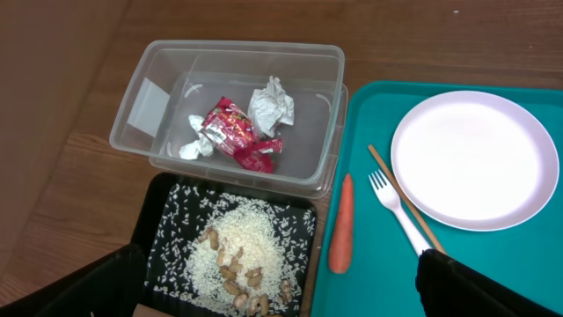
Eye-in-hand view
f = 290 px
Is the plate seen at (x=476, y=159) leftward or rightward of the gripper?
Right.
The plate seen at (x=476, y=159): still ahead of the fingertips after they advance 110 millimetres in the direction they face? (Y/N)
Y.
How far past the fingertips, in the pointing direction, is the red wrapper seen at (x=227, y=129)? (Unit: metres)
Approx. 0.329 metres.
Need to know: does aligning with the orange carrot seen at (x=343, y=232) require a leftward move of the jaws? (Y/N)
N.
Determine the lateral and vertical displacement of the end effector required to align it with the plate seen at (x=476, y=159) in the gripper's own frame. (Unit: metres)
Right 0.254 metres and down 0.092 metres.
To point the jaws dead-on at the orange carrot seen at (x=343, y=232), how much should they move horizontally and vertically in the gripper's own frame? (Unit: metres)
Right 0.079 metres and down 0.175 metres.
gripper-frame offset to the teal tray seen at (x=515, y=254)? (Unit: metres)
Right 0.274 metres, down 0.175 metres and forward 0.179 metres.
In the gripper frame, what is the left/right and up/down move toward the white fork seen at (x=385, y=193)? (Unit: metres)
Right 0.138 metres and down 0.137 metres.
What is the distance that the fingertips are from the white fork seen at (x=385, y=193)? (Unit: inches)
Approx. 12.6 inches.
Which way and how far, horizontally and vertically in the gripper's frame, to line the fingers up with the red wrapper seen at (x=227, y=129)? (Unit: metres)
Left 0.082 metres and down 0.074 metres.
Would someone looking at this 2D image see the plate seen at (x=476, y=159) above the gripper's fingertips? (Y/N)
Y.
